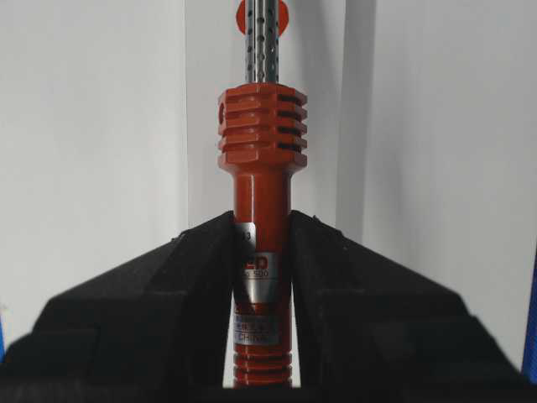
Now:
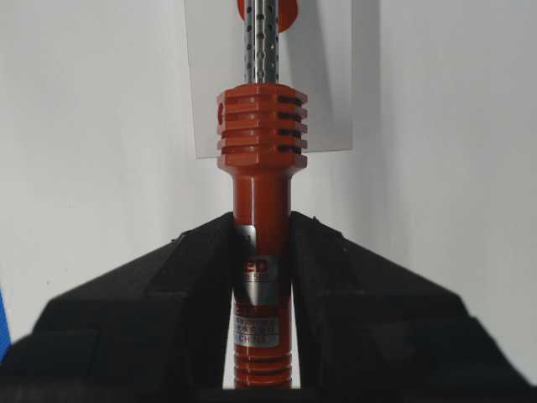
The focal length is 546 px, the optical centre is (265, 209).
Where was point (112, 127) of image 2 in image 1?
hidden
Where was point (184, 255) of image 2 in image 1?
on the gripper
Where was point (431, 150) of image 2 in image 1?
hidden
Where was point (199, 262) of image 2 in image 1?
on the gripper
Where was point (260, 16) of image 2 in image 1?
moved
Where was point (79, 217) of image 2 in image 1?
hidden
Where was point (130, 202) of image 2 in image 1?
hidden
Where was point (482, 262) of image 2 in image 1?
out of view
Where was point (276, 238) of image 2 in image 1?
moved
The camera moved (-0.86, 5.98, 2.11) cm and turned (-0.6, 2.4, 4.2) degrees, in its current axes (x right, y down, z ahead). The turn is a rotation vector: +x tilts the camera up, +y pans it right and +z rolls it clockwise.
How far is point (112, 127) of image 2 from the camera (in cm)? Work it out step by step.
Same point in image 1: hidden, so can't triangulate
Estimated depth ≈ 20.4 cm
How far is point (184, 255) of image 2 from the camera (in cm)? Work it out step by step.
Same point in image 1: it moves with the camera, so can't triangulate
Estimated depth ≈ 10.8 cm
